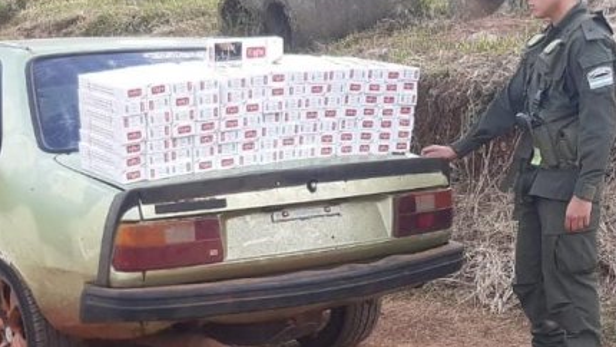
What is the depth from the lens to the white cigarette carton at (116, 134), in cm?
418.4
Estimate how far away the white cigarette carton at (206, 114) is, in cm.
433.2
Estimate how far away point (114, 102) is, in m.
4.223
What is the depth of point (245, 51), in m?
4.582
